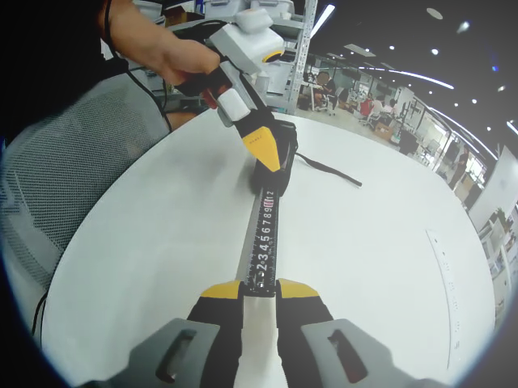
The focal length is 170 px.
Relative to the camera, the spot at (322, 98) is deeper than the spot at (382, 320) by 354 centimetres.
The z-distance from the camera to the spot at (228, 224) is 18 centimetres.
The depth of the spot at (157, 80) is 101 centimetres.
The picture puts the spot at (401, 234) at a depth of 20 centimetres.
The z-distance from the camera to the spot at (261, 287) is 11 centimetres.
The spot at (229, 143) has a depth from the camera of 32 centimetres.
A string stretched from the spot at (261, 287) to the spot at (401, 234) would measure 24 centimetres.
